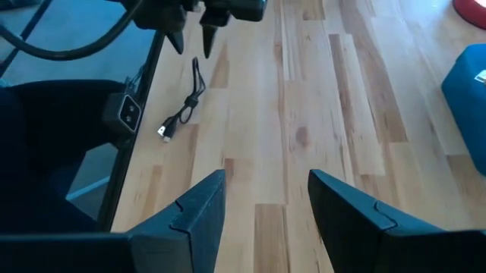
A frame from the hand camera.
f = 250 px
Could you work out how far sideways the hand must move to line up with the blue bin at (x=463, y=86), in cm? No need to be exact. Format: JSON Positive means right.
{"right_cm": 30}
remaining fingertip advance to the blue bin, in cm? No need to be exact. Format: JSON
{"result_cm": 26}
